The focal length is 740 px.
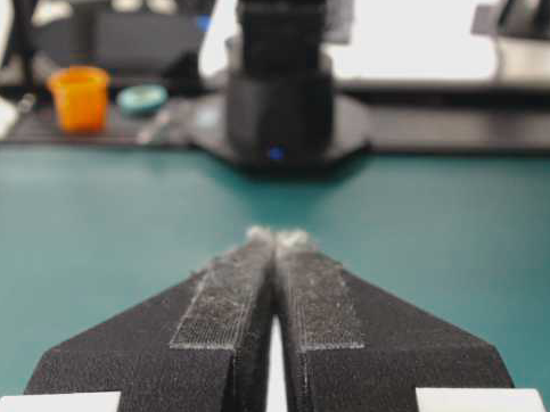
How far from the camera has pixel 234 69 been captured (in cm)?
79.7

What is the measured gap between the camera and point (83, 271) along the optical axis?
25.68 inches

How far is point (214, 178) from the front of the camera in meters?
0.804

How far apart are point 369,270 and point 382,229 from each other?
2.82 inches

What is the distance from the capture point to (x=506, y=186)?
0.792 metres

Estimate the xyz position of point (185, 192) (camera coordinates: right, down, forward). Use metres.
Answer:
(-0.094, -0.014, 0.776)

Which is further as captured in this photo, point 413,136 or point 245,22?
point 413,136

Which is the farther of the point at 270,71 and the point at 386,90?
the point at 386,90

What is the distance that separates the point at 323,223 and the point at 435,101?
36.6 centimetres

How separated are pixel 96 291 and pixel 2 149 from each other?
31.7 cm

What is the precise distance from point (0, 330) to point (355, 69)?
64.2 cm

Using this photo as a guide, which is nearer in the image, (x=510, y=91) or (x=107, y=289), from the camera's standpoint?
(x=107, y=289)

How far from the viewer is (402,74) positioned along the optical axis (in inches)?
40.90

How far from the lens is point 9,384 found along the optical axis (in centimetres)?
53.1

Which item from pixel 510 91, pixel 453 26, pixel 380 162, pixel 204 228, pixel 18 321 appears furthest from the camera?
pixel 453 26

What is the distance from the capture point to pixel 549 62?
109.2 cm

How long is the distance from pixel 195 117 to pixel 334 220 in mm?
262

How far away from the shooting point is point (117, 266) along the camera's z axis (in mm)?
659

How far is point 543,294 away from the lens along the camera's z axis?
2.051 feet

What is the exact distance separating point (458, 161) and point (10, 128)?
0.536 metres

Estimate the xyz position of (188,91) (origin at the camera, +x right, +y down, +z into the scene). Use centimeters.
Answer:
(-11.6, -15.4, 100.2)

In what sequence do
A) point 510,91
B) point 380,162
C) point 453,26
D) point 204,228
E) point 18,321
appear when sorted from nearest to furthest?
point 18,321, point 204,228, point 380,162, point 510,91, point 453,26

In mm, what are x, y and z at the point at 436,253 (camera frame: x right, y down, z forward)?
(149, 44, 679)
